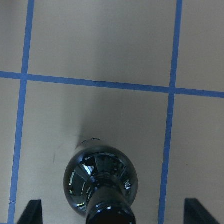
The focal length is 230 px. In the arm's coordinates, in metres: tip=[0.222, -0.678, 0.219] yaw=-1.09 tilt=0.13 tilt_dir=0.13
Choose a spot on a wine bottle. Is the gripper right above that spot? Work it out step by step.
Wine bottle: pixel (99, 173)
Going straight down, the gripper lands at: (111, 204)
Gap right in the image ≈ -0.005 m
Gap up in the image ≈ 0.013 m
Image right, in the arm's axes = (cos(yaw), sin(yaw)) = (cos(-1.09), sin(-1.09)) = (0.462, -0.887)
Image up, in the arm's axes = (-sin(yaw), cos(yaw)) = (0.887, 0.462)
Move = gap right × image right + gap up × image up = -0.005 × (0.462, -0.887) + 0.013 × (0.887, 0.462) = (0.009, 0.010) m
New position = tip + move = (0.222, -0.678) + (0.009, 0.010) = (0.231, -0.668) m
Length of the move = √(0.009² + 0.010²) = 0.013 m
Lined up (within 0.02 m)? 0.013 < 0.02, so yes
